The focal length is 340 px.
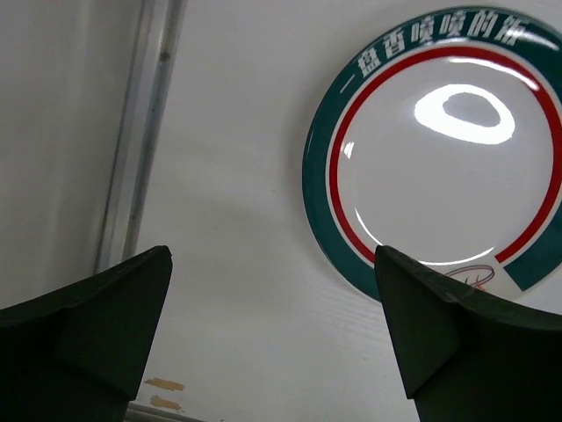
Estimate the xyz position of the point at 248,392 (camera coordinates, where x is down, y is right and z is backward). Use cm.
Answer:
(14.4, -2.8, -27.9)

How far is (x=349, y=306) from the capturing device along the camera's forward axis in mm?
260

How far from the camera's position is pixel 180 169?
240mm

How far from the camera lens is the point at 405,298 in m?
0.113

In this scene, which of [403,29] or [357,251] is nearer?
[403,29]

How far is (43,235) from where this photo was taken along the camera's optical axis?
23.3 cm

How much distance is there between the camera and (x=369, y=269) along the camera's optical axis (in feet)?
0.782

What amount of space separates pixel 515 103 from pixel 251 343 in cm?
24.9

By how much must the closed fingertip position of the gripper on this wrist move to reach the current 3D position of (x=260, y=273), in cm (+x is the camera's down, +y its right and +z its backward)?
(2.7, -1.1, -10.6)

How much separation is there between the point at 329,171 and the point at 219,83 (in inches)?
3.67

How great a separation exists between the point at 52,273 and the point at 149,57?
165mm

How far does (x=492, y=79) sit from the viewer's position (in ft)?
0.703

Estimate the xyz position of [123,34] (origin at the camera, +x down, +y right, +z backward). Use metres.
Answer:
(-0.118, -0.105, -0.222)

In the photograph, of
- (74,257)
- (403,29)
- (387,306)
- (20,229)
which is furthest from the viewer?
(74,257)

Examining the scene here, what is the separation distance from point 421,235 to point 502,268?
63 mm

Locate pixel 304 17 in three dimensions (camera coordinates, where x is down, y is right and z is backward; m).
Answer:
(-0.127, 0.013, -0.218)

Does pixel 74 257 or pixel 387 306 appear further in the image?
pixel 74 257

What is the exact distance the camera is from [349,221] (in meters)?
0.235

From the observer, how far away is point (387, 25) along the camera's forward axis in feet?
0.711

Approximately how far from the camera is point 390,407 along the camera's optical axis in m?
0.279

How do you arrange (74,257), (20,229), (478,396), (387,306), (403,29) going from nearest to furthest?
1. (478,396)
2. (387,306)
3. (403,29)
4. (20,229)
5. (74,257)

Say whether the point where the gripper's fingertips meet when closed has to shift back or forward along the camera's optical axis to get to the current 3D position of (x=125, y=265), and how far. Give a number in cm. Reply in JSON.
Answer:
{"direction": "back", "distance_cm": 3.2}

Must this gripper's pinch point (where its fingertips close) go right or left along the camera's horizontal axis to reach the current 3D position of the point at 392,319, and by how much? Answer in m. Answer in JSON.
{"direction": "right", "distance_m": 0.046}

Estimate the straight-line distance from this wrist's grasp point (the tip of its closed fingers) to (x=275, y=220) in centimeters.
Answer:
9.8

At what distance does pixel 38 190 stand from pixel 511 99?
314 mm

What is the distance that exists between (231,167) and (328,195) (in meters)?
0.070

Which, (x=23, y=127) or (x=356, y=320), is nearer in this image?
(x=23, y=127)
